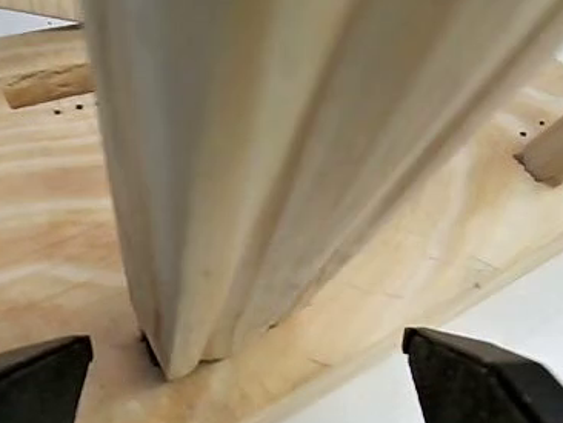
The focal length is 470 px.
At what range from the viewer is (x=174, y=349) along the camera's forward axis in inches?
3.75

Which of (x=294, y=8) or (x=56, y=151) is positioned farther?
(x=56, y=151)

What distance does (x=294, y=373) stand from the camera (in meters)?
0.116

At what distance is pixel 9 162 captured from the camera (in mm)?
138

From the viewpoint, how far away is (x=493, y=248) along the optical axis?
0.527 ft

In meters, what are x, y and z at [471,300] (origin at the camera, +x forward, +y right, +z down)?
(0.149, 0.061, 0.029)

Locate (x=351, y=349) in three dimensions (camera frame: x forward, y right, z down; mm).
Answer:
(124, 19, 38)

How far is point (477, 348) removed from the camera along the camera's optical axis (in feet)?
0.263

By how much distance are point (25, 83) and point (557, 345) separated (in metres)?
0.208

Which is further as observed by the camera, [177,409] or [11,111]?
[11,111]

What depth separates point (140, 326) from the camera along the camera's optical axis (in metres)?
0.107

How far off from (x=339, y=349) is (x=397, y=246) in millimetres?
43

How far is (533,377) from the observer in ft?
0.219

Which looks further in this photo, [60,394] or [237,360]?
[237,360]

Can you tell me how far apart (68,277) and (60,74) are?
0.078m

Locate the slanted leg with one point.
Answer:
(285, 88)

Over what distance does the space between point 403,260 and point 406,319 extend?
0.80 inches

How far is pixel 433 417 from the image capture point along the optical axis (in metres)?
0.086
